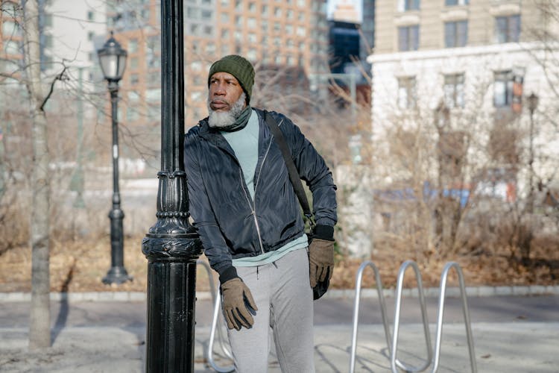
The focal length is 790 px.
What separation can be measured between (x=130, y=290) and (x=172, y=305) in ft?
25.1

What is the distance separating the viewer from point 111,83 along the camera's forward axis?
37.7ft

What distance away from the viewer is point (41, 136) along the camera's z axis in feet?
22.9

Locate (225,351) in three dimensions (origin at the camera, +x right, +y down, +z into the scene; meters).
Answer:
(-0.43, 1.33, 6.31)

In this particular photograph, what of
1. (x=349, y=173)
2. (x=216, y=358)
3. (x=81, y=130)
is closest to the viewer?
(x=216, y=358)

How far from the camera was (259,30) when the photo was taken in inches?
1037

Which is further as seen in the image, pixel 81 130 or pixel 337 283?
pixel 81 130

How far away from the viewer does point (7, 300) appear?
409 inches

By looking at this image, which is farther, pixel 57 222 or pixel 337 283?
pixel 57 222

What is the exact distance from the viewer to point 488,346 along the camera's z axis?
711 centimetres

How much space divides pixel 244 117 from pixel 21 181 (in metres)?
11.5

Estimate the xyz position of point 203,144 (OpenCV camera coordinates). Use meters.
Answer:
(-0.34, -0.19, 3.55)

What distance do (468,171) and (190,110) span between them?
17.1 feet

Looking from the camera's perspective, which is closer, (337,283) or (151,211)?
(337,283)

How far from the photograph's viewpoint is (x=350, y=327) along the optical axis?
821cm

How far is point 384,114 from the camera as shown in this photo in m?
13.5

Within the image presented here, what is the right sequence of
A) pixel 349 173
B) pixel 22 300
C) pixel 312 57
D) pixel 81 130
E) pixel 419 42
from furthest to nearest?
pixel 419 42 > pixel 312 57 > pixel 81 130 > pixel 349 173 > pixel 22 300

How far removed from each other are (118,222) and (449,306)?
4.97 metres

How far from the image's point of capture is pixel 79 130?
51.9 ft

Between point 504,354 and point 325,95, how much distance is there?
77.6 feet

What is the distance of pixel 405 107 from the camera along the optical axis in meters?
13.0

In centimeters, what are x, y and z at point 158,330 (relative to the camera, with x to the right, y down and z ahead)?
(-55, 65, 356)

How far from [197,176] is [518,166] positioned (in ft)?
33.1
